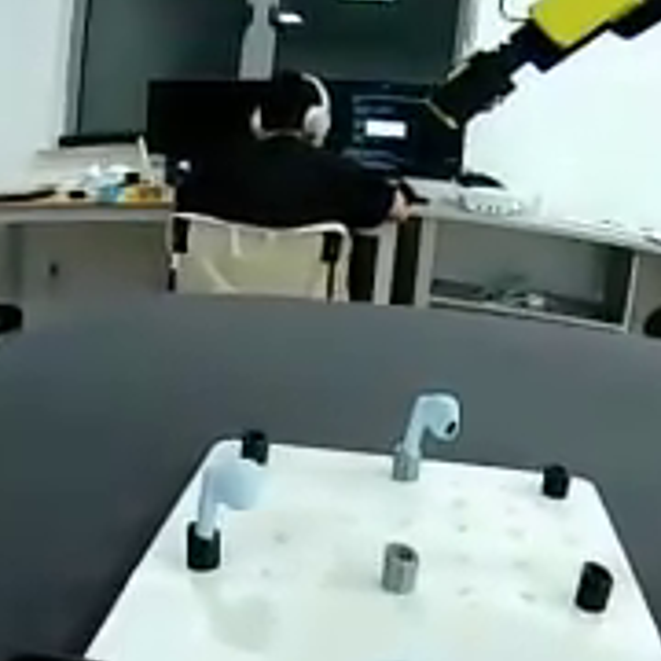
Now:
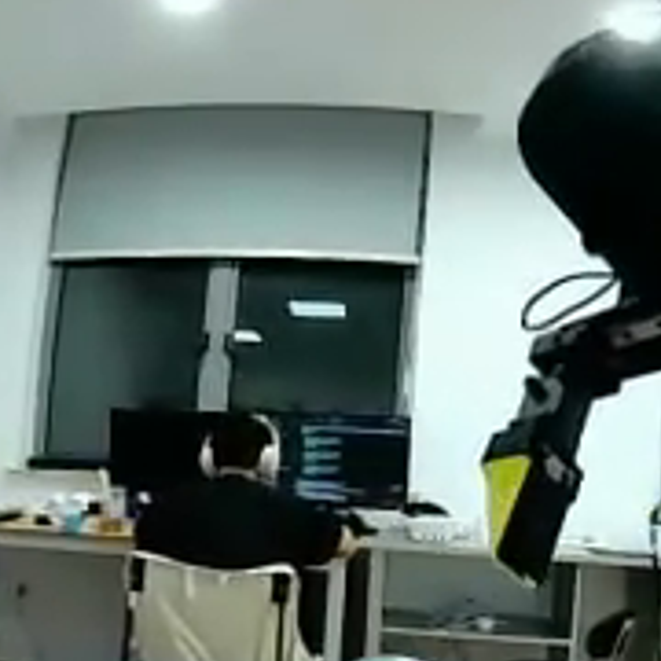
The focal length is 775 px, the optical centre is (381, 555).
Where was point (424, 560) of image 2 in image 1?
[477, 230]
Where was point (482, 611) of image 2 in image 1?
[533, 288]
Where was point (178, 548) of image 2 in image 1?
[222, 211]
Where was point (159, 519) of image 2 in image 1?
[200, 187]
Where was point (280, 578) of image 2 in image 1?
[331, 236]
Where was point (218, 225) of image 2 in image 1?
out of view
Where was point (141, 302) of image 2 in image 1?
out of view
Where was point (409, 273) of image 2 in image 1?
out of view
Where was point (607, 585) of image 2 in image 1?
out of view
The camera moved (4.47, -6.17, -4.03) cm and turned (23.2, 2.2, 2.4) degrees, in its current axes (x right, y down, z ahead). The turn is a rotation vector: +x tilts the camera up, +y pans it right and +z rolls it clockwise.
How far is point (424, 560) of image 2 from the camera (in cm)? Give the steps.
In image 1: (477, 230)
Lens distortion: too large to triangulate
Estimated depth ≈ 284.8 cm
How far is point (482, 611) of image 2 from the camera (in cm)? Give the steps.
In image 1: (533, 288)
Lens distortion: too large to triangulate
Estimated depth ≈ 284.5 cm
